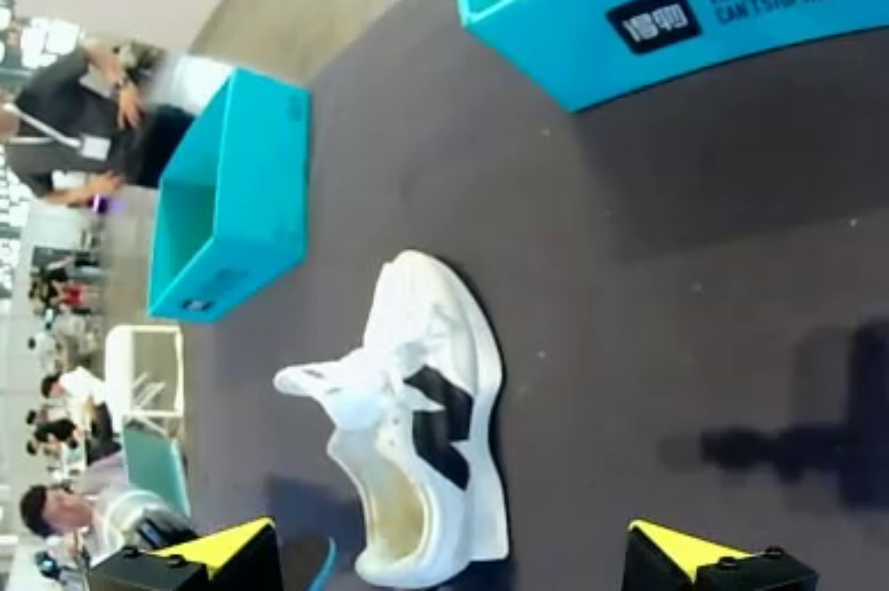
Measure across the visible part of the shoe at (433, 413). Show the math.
Physical span ≈ 14.9 cm
Endpoints: (332, 457), (500, 385)
Span in pixels = √((500 − 332)² + (457 − 385)²) = 183 px
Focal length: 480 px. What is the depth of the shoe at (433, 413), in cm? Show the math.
Distance from the camera = focal length × physical span / span in pixels = 480 × 14.9 / 183 = 39.1 cm
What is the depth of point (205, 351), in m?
0.89
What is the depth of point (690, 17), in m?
0.23
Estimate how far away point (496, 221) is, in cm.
41.7
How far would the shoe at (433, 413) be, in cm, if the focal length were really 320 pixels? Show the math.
Distance from the camera = focal length × physical span / span in pixels = 320 × 14.9 / 183 = 26.1 cm
